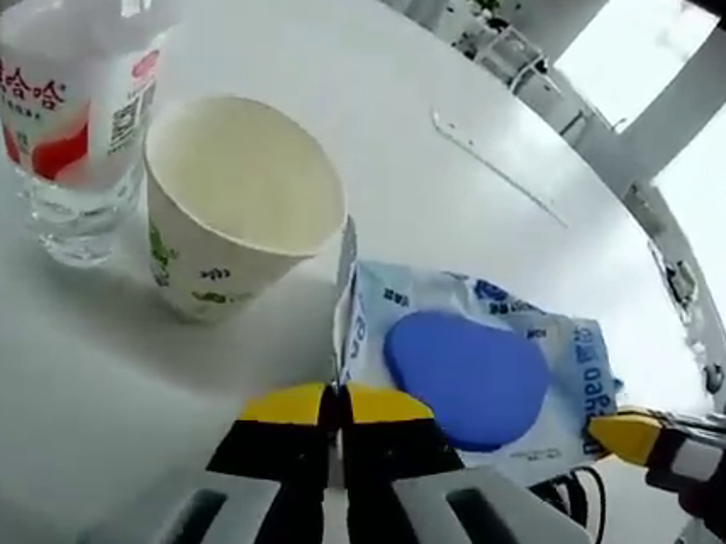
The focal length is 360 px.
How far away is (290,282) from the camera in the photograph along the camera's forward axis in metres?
0.193

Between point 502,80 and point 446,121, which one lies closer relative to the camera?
point 446,121

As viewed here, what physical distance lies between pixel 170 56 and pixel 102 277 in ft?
0.684

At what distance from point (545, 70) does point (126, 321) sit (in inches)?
149.13

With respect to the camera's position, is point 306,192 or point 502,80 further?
point 502,80

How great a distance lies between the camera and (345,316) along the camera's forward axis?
14.3cm

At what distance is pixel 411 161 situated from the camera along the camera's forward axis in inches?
13.05

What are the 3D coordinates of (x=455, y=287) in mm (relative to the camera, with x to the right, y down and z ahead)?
(57, 10, 218)

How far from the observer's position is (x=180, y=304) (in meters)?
0.136

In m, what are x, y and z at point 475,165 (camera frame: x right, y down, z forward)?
(0.142, -0.129, 0.416)

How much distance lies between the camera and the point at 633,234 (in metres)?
0.978

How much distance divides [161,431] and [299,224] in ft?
0.341

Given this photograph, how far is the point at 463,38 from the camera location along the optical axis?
2800 millimetres

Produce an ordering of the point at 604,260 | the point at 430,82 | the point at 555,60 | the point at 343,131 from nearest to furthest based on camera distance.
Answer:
1. the point at 343,131
2. the point at 430,82
3. the point at 604,260
4. the point at 555,60

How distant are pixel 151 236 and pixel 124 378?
64 millimetres

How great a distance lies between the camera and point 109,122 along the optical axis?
7.4cm

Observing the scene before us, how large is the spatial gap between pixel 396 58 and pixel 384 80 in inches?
4.78

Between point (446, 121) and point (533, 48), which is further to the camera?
point (533, 48)

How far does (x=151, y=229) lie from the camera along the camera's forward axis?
10.8cm

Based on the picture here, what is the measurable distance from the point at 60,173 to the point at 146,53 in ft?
0.148

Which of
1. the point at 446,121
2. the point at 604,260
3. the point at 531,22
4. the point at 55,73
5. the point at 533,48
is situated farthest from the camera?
the point at 531,22

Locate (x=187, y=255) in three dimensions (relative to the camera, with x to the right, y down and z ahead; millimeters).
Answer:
(-55, -4, 103)

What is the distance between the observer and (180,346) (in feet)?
0.470
